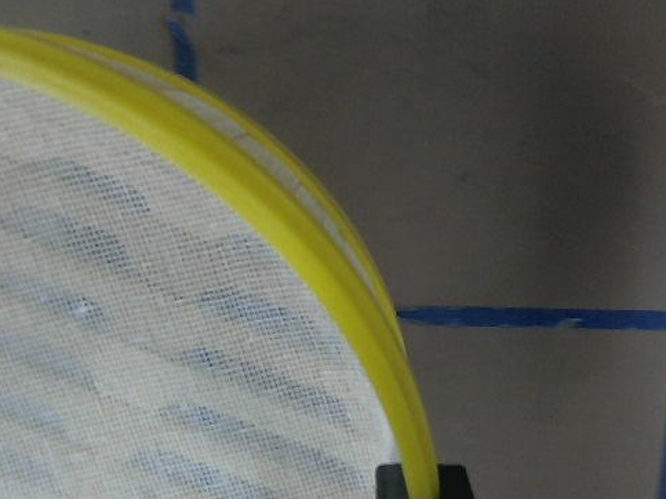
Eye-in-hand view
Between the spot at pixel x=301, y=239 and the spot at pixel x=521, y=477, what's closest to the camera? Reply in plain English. the spot at pixel x=301, y=239
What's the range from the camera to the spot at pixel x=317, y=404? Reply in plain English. I'd estimate 15.9 cm.
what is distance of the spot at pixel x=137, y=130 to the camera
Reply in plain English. Looks like 11.7 cm.
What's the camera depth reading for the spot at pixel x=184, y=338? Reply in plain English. I'd say 16.0 cm.
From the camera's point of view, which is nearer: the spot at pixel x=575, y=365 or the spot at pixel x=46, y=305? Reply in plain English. It's the spot at pixel x=46, y=305.
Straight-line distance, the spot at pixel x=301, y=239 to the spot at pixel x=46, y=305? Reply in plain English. Straight line: 7.6 cm.
